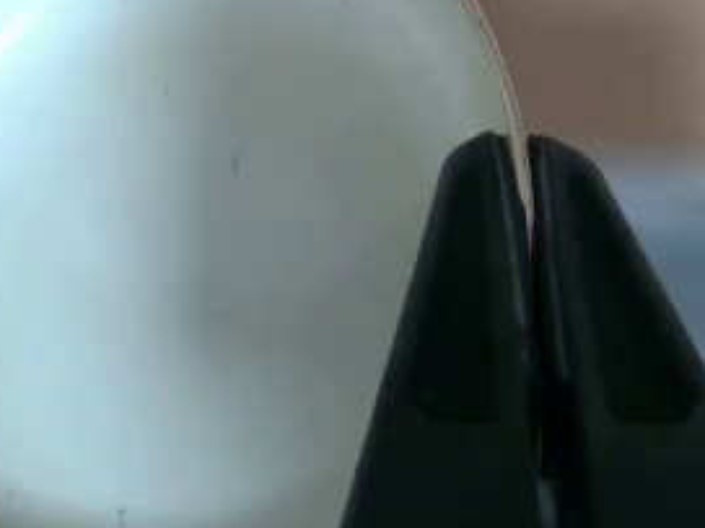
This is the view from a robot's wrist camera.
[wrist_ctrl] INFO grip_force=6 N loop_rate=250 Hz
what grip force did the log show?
6 N
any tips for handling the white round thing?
Grip the rim gently, keep it level.
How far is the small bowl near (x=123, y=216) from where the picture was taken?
around 17.5 cm
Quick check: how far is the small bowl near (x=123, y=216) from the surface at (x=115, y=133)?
around 1.7 cm
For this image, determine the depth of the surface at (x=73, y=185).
around 17.7 cm
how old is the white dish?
Can't tell its age from a photo.
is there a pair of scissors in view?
No, there aren't any scissors in view.
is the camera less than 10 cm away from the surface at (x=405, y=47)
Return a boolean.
false
